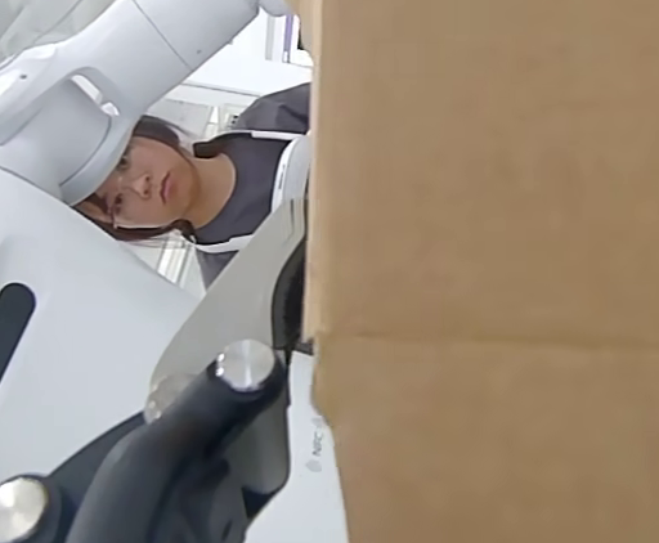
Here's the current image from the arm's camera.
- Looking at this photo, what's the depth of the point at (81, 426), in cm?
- It's 38 centimeters away.
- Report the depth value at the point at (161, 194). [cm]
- I'd say 89 centimeters.
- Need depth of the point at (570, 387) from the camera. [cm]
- Approximately 6 centimeters.
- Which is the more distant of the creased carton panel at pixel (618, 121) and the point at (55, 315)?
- The point at (55, 315) is more distant.
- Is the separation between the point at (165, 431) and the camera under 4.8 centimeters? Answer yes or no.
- no
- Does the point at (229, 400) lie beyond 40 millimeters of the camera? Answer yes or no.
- yes
